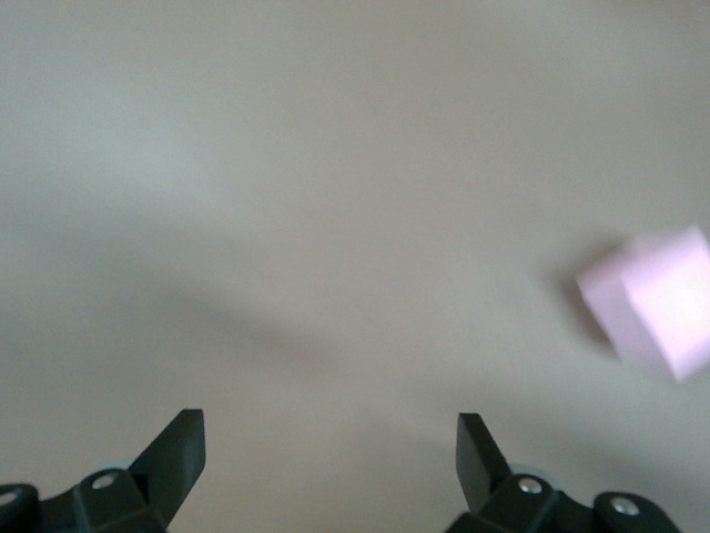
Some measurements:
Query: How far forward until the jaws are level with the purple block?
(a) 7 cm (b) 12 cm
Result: (b) 12 cm
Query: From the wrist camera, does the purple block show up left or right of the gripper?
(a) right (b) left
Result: (a) right
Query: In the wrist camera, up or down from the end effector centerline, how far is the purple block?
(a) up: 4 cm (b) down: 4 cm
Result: (a) up: 4 cm
